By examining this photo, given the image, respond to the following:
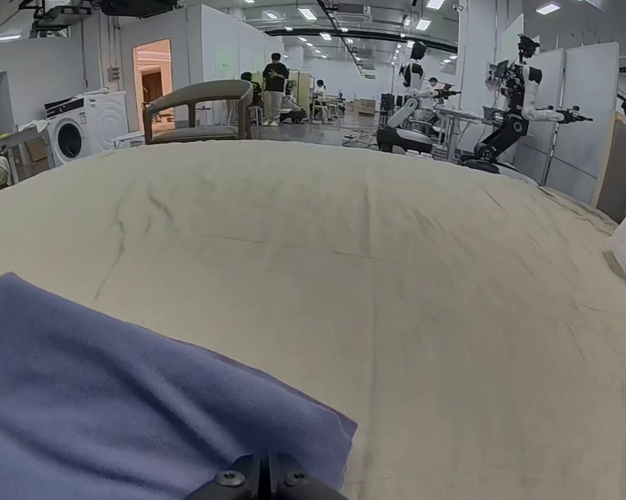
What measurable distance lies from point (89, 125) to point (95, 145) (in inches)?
7.71

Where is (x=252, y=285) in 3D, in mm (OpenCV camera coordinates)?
(-48, 27, 244)

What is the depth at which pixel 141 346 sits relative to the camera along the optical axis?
12.4cm

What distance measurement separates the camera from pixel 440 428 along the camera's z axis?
0.464 feet

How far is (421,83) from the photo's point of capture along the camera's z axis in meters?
3.521

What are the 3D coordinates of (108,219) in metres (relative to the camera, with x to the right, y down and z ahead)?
(-0.267, -0.052, 0.365)

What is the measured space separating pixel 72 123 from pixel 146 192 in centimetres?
279.3

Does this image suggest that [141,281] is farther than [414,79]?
No

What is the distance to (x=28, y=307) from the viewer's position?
0.418 feet

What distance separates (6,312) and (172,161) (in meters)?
0.666

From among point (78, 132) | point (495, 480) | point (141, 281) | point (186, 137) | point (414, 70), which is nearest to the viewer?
point (495, 480)

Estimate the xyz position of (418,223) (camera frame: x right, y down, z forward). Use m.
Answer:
(0.136, -0.037, 0.400)

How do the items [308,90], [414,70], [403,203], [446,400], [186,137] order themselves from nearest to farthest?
[446,400], [403,203], [186,137], [414,70], [308,90]

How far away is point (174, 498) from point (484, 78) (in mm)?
6539

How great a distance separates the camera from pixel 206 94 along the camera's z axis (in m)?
1.886

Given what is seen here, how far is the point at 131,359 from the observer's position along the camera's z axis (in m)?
0.120

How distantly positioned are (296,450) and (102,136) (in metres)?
3.213

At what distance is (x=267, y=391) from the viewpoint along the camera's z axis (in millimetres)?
116

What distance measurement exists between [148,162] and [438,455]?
2.733 feet

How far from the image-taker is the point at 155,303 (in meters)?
0.214

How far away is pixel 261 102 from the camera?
21.868ft

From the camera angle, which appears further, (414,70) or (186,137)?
(414,70)

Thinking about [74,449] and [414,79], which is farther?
[414,79]
